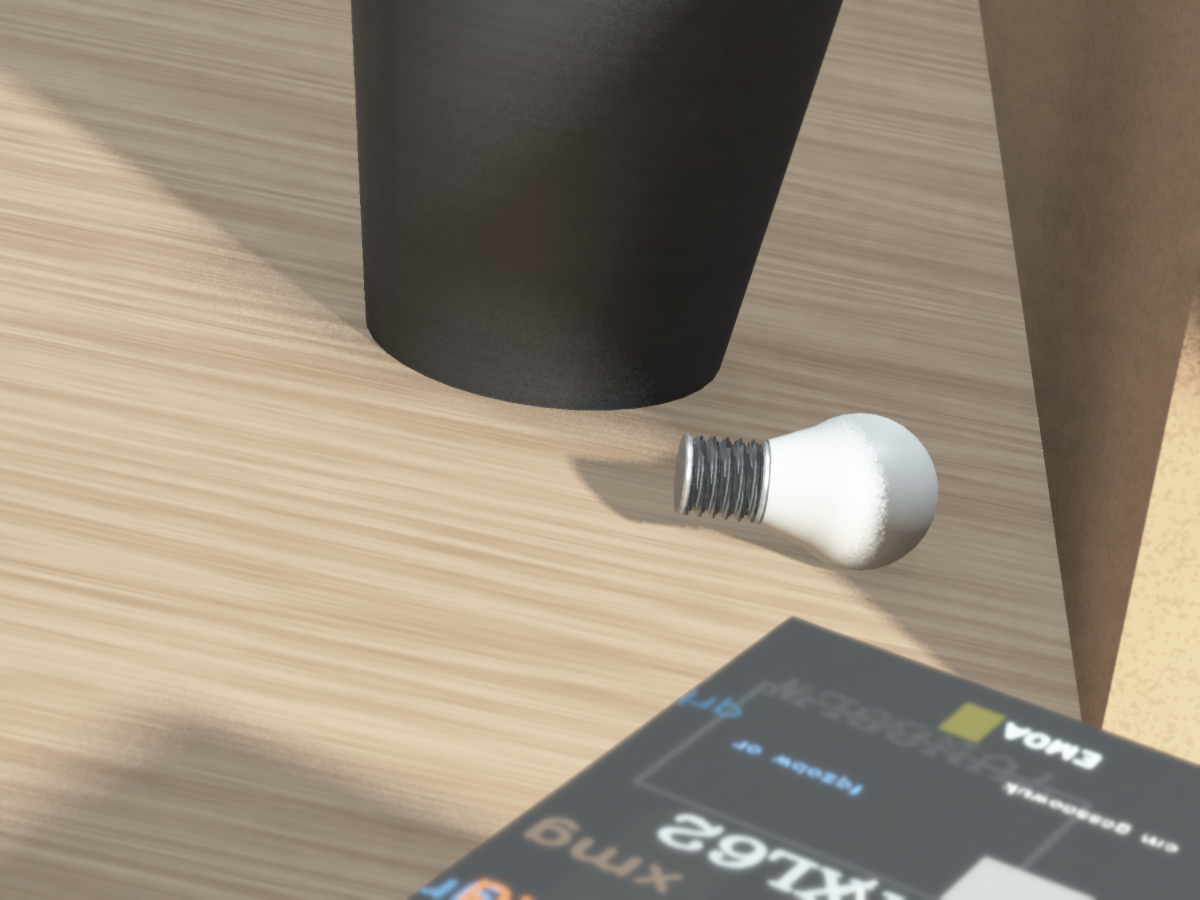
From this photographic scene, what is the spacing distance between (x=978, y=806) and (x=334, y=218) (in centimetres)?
32.3

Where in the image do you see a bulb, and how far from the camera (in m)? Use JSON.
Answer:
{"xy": [819, 487], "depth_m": 0.549}

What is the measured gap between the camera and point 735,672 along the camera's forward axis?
372mm

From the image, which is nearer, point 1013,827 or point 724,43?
point 1013,827

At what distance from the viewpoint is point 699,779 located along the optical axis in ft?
1.154

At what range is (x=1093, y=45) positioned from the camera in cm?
61.7

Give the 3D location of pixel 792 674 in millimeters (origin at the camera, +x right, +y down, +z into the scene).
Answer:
(18, 21, 373)

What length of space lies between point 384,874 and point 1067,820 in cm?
13.2

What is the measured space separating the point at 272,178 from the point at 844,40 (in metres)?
0.159

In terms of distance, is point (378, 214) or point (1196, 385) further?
point (378, 214)

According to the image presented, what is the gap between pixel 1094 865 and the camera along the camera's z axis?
347mm

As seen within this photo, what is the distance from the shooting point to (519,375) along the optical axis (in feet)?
1.955

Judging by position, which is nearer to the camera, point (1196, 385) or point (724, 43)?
point (1196, 385)

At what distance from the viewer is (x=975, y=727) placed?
0.368 meters

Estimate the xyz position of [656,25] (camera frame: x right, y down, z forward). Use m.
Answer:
(0.008, -0.061, 0.564)

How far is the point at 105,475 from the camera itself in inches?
21.89

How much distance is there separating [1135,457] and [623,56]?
0.104m

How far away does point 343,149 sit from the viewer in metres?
0.690
